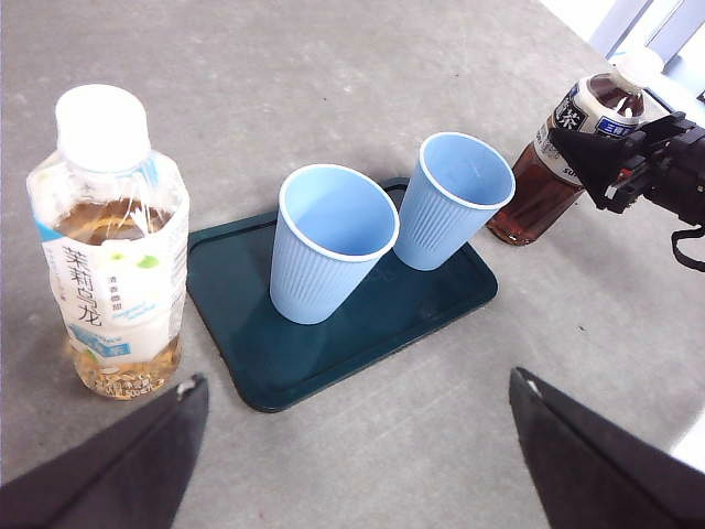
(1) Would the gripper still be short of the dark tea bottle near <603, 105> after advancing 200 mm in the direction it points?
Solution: yes
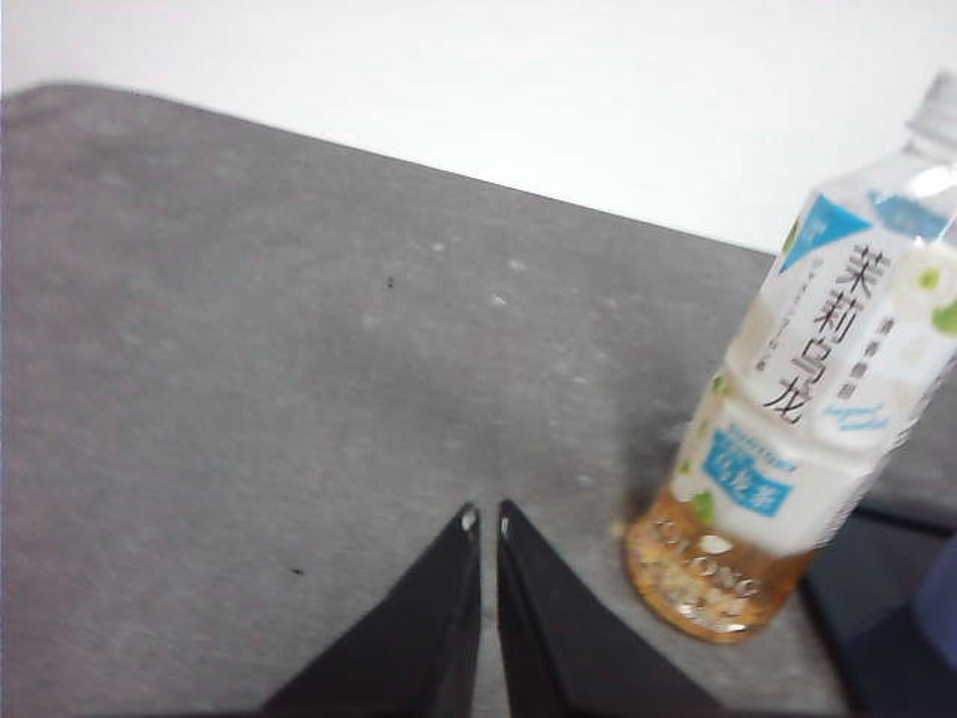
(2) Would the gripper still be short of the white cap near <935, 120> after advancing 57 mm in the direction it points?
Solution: yes
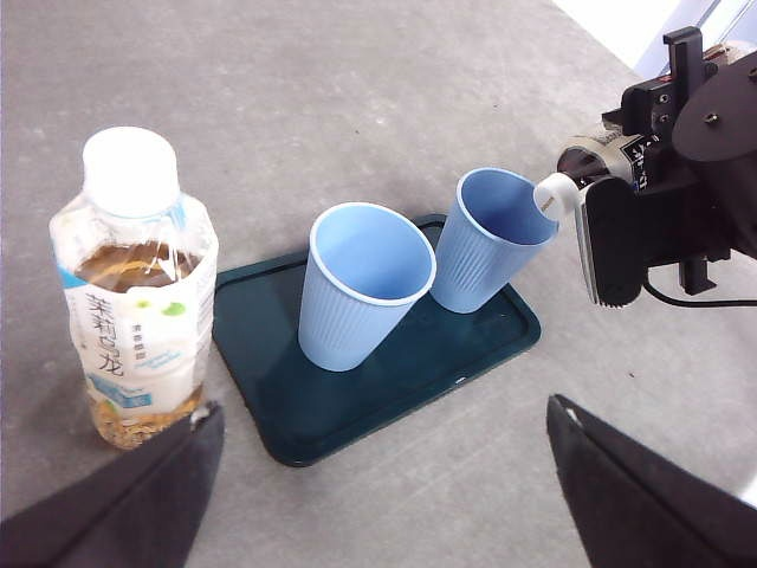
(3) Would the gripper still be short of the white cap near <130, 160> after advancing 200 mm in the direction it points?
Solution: no
